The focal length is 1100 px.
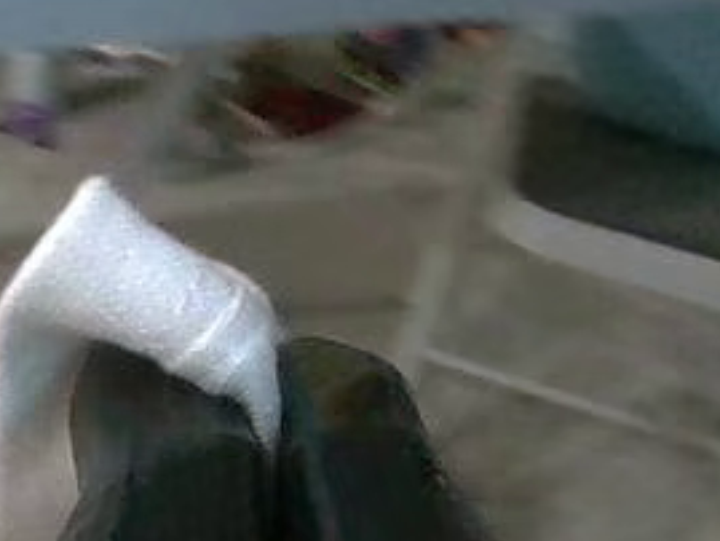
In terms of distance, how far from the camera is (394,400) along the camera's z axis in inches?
3.13

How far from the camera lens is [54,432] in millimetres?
92

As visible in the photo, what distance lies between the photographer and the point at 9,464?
95mm

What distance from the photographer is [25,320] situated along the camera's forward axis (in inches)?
3.42

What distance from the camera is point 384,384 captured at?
3.19 inches

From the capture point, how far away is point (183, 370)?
0.080 metres

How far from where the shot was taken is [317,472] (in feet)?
0.233

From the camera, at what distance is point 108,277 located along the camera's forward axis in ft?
0.276

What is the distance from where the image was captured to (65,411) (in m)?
0.090
